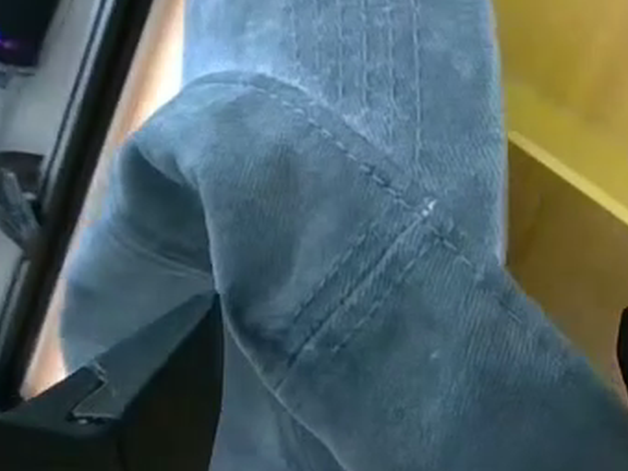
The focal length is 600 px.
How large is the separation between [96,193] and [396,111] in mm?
288

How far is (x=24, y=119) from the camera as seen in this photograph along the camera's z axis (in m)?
2.779

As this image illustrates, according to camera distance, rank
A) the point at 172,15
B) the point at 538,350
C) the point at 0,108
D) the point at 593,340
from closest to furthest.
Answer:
the point at 538,350 < the point at 593,340 < the point at 172,15 < the point at 0,108

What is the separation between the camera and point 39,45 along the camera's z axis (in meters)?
2.706

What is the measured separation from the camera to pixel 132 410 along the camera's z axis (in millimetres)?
69

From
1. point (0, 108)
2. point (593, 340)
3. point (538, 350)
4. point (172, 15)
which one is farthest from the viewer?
point (0, 108)

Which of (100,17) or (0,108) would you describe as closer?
(100,17)

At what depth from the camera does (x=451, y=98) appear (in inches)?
4.34

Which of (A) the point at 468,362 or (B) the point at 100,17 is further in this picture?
(B) the point at 100,17

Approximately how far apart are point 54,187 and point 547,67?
0.965ft

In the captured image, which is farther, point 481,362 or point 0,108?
point 0,108

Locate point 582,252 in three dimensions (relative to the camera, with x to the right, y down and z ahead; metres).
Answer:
(0.077, 0.005, 0.162)

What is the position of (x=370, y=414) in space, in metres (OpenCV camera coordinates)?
(0.010, 0.033, 0.109)

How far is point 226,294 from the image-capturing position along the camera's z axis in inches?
4.49

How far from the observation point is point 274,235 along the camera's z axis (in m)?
0.113

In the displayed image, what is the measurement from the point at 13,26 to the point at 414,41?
2.893 metres

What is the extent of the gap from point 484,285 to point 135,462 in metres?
0.060

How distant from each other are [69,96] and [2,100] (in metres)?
2.955

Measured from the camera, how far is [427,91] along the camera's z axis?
11.2cm

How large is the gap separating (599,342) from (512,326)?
74mm

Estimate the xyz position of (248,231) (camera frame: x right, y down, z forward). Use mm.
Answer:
(-11, -1, 113)

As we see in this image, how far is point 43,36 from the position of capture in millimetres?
2685

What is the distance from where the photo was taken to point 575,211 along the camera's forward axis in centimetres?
16.5
